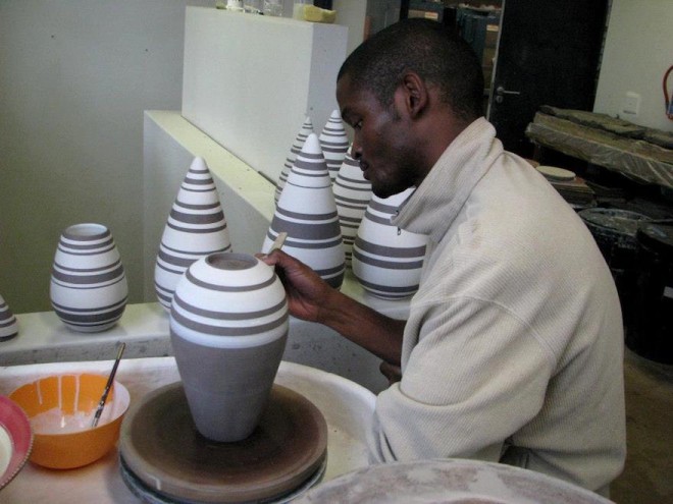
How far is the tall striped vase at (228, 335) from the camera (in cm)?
98.7
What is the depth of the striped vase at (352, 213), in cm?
169.6
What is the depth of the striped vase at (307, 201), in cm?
145.1
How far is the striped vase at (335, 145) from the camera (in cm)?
189.2
